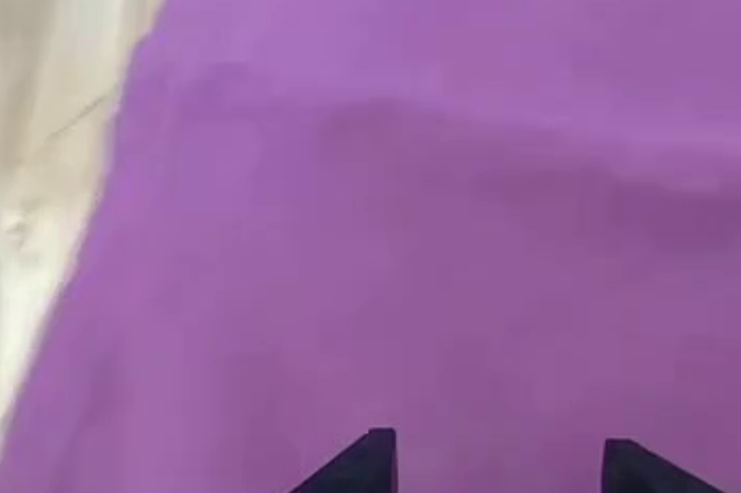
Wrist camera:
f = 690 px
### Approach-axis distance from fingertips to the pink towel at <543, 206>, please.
4.4 centimetres more.

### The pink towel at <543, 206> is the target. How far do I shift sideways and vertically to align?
1.1 centimetres right and 3.3 centimetres up.

